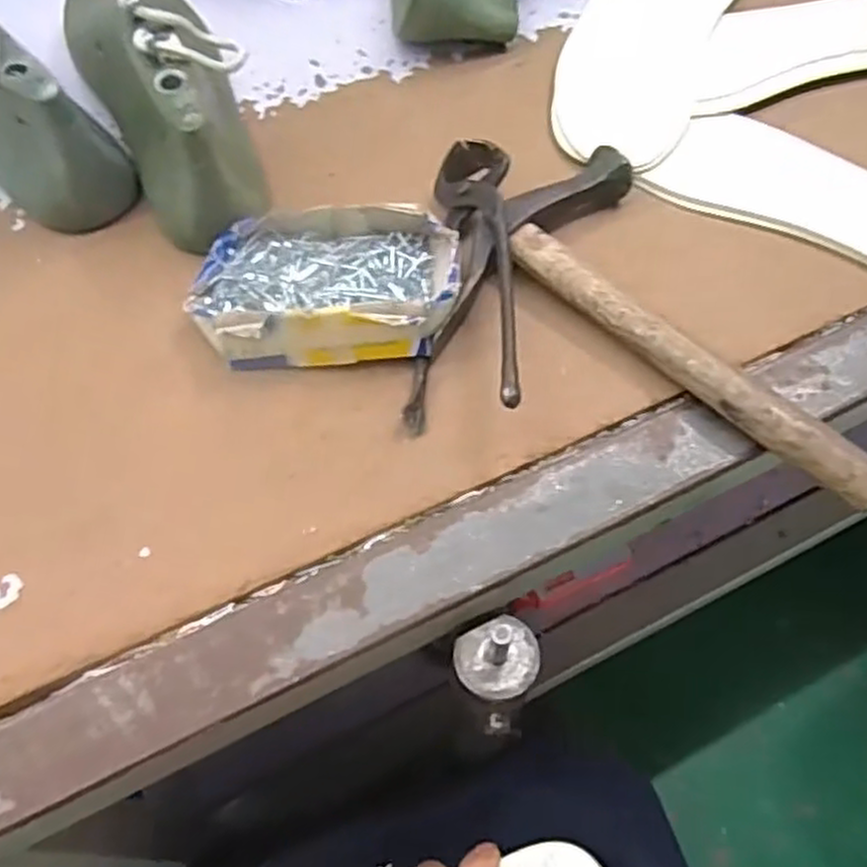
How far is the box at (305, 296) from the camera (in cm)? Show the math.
Opposite edges: (186, 296), (461, 284)
True size ~ 13.9 cm
Size in the image = sqrt((461 - 186)**2 + (296 - 284)**2) = 275 px
Focal length ~ 770 px
Depth = focal length * true size / size in the image = 770 * 13.9 / 275 = 38.9 cm
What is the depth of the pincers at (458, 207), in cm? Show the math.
Opposite edges: (462, 139), (421, 433)
True size ~ 15.1 cm
Size in the image = sqrt((462 - 421)**2 + (433 - 139)**2) = 297 px
Depth = focal length * true size / size in the image = 770 * 15.1 / 297 = 39.1 cm
